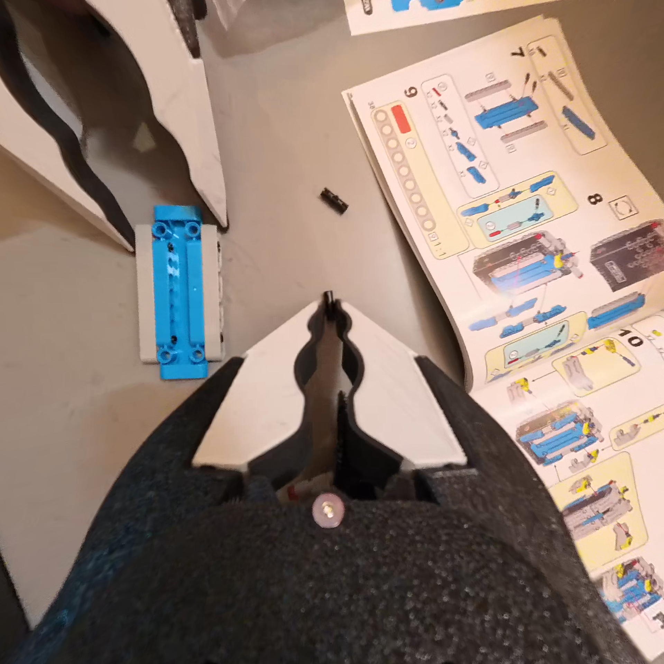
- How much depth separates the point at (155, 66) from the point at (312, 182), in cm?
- approx. 5.6 centimetres
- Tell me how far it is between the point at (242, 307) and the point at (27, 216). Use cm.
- approx. 11.8 centimetres
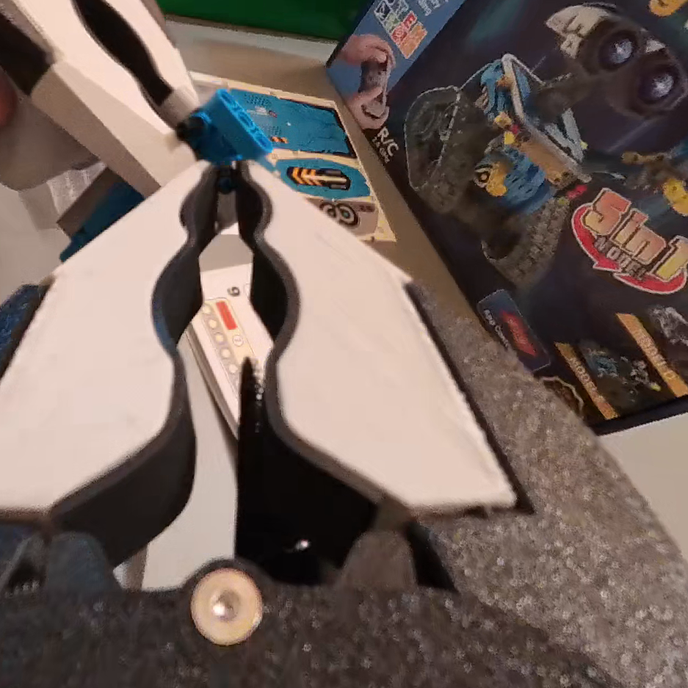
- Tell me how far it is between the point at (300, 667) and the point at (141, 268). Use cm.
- approx. 6.2 centimetres
